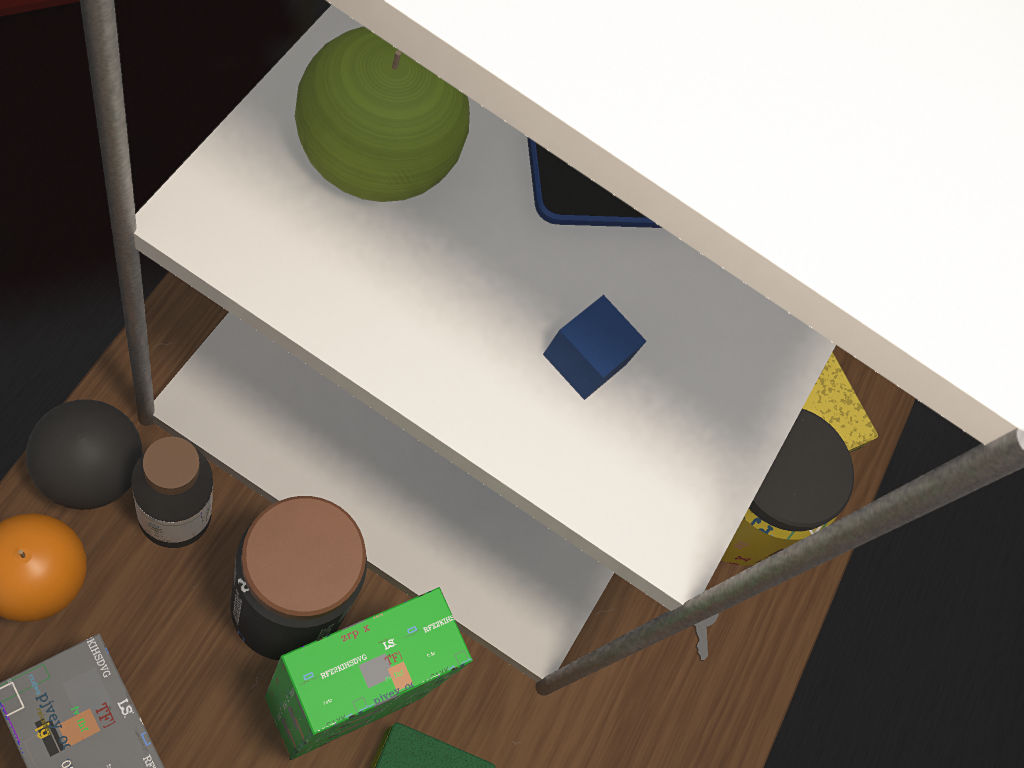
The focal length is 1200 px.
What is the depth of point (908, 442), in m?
1.711
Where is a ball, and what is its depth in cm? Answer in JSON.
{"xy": [83, 454], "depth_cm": 69.7}
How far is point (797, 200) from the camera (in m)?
0.330
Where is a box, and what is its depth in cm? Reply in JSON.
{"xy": [364, 672], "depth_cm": 59.1}
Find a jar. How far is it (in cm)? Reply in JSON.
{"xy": [296, 574], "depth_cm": 62.3}
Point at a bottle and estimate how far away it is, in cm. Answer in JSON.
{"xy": [173, 492], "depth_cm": 66.7}
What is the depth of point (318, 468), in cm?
77.9
